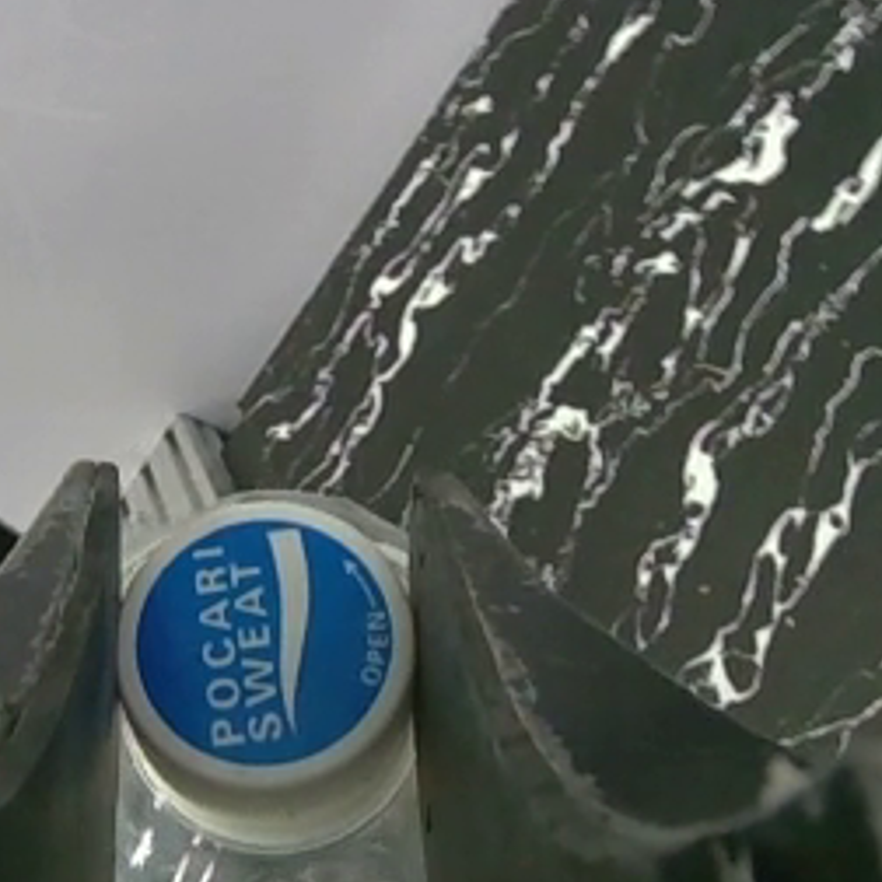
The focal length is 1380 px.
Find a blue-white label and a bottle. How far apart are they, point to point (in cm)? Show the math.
Blue-white label: pixel (267, 628), depth ~ 12.8 cm
Bottle: pixel (267, 824), depth ~ 12.5 cm
Offset across the image ~ 1.7 cm
Depth offset = 12.8 - 12.5 = 0.3 cm
Total distance = sqrt(offset across the image**2 + depth offset**2) = sqrt(1.7**2 + 0.3**2) = 1.7 cm
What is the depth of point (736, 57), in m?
0.593
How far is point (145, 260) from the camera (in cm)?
82.2
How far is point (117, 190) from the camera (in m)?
0.795
